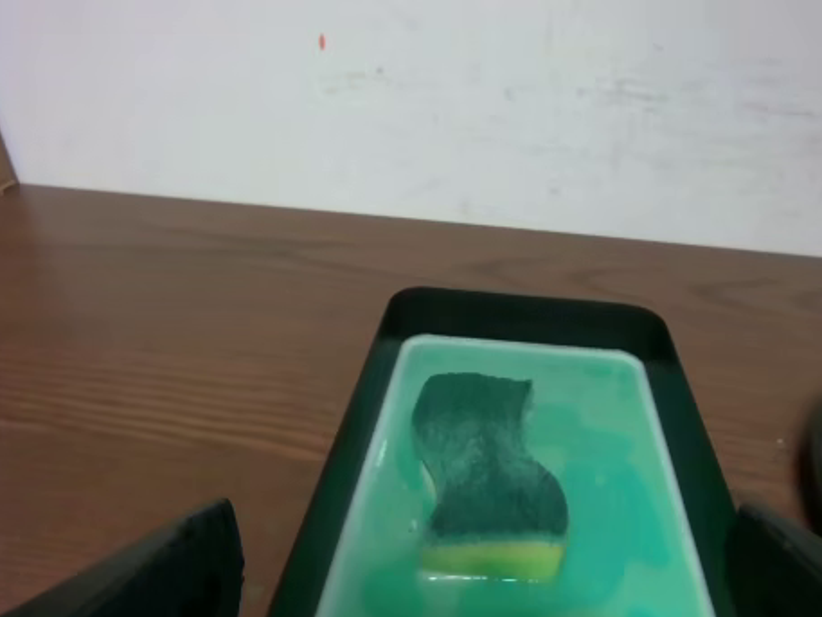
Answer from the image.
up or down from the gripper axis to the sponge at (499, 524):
Down.
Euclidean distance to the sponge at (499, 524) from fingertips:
17 cm.
